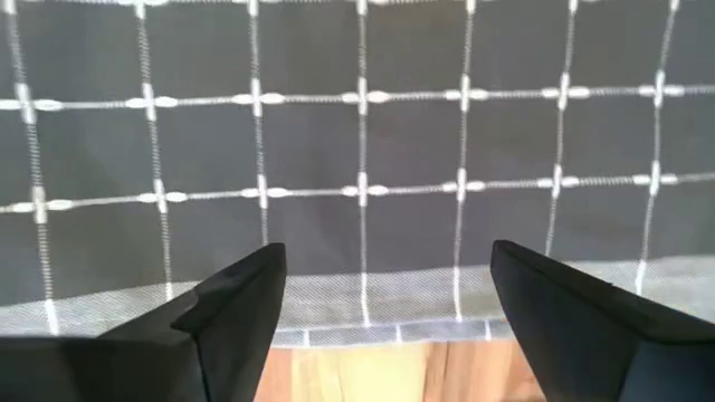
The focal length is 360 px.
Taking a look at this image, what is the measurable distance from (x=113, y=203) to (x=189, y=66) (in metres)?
0.071

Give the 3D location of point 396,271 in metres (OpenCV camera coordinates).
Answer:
(0.019, 0.034, 0.176)

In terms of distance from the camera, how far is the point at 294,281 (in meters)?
0.174

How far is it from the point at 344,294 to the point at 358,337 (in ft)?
0.081

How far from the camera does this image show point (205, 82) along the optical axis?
154mm

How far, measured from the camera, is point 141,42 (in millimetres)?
150

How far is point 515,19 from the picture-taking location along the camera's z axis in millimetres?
157

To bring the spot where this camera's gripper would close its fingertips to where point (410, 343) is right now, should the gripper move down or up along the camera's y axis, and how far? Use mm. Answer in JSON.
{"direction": "down", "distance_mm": 53}

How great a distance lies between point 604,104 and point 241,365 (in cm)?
18.5

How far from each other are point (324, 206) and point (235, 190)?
0.135 feet

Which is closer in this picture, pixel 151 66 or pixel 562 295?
pixel 562 295

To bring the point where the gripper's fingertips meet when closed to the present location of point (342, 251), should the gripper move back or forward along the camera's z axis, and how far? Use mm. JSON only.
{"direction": "forward", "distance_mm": 64}

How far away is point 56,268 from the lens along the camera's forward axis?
166mm

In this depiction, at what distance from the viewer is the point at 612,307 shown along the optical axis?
0.216 feet

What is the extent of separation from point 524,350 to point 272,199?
0.386 ft

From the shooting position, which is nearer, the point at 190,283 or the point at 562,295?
the point at 562,295

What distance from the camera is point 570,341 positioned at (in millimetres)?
73

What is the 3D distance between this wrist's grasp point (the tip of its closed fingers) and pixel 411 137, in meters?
0.074

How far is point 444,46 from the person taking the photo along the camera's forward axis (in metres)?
0.157

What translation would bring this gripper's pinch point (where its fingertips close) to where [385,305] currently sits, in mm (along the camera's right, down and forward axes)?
(4, 33, 70)

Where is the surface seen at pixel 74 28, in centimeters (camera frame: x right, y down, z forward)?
(-11.6, -7.2, 14.7)

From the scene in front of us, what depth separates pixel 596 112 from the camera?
0.167m

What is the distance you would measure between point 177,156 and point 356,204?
8.3cm

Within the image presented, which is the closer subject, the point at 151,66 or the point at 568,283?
the point at 568,283

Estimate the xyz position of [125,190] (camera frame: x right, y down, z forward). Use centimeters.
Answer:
(-10.4, -0.5, 16.2)
